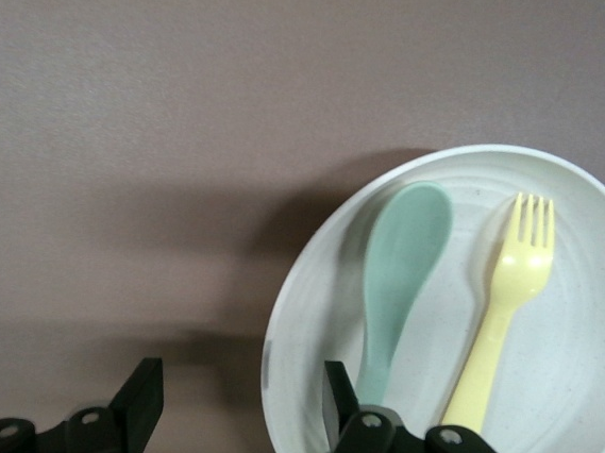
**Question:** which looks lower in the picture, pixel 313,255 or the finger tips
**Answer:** The finger tips

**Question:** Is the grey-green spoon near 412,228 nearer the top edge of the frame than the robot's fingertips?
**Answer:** Yes

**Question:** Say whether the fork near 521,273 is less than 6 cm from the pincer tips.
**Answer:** No

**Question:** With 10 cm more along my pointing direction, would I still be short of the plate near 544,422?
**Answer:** No

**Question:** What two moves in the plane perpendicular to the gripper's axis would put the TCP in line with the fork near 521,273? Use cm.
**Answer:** 13.3 cm right, 4.2 cm up

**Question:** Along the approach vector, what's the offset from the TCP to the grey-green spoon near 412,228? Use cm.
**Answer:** 2.7 cm

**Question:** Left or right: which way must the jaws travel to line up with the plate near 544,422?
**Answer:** Right

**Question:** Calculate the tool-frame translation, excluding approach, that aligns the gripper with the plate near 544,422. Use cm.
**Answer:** 16.6 cm right, 4.7 cm down

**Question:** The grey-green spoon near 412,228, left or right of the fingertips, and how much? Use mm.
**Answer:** 75 mm right

